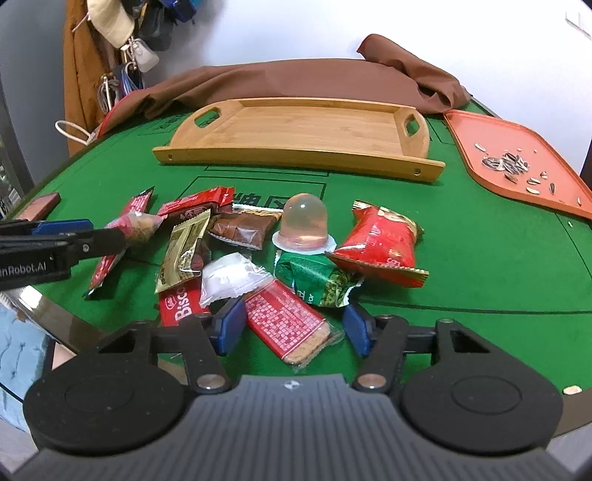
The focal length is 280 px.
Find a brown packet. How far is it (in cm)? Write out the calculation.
Pixel: (245, 228)
Edges: (210, 222), (270, 230)
Size in the image = sqrt((270 - 210)^2 + (230 - 222)^2) = 61 px
True size ≈ 4.9 cm
Distance from the camera = focal length * true size / size in the image = 280 * 4.9 / 61 = 22.5 cm
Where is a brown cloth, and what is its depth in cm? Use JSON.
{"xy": [391, 76], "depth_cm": 53.8}
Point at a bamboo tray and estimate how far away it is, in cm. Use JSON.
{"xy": [321, 134], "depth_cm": 37.5}
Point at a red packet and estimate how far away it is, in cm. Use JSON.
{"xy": [217, 199], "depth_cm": 22.1}
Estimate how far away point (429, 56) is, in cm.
77.1
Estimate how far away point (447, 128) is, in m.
0.43
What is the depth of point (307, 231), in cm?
19.3
